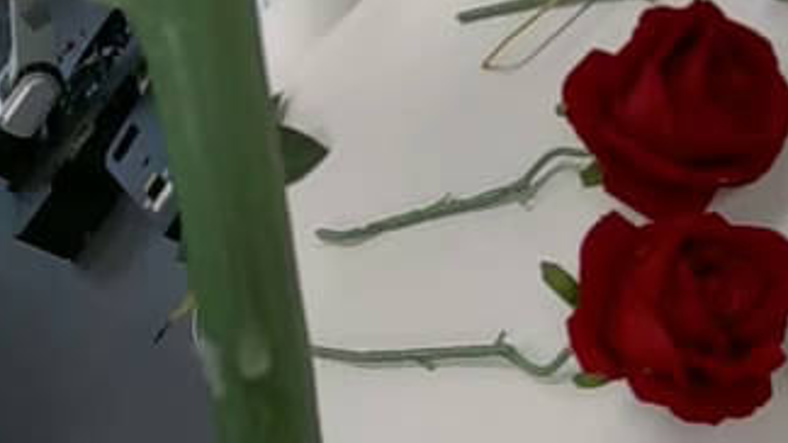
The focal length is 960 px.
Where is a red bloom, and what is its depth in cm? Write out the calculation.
Position in the image: (699, 320)
Edges: (580, 291), (782, 335)
Size in pixels = √((782 − 580)² + (335 − 291)²) = 207 px
Real size ≈ 7.7 cm
Depth = focal length × real size ÷ size in pixels = 960 × 7.7 ÷ 207 = 35.7 cm
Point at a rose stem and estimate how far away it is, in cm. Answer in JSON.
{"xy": [528, 183], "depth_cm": 51.1}
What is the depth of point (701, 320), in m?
0.346
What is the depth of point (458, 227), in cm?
54.1
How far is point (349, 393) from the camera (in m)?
0.551
